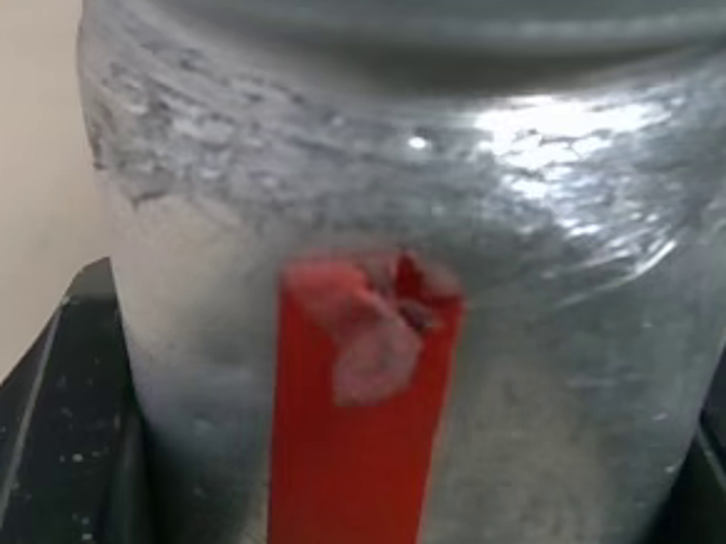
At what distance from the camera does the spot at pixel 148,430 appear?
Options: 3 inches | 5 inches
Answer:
3 inches
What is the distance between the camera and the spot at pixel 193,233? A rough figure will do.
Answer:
2 inches.
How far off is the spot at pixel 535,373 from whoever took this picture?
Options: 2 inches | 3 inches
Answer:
2 inches
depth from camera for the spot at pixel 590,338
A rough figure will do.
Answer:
2 inches.
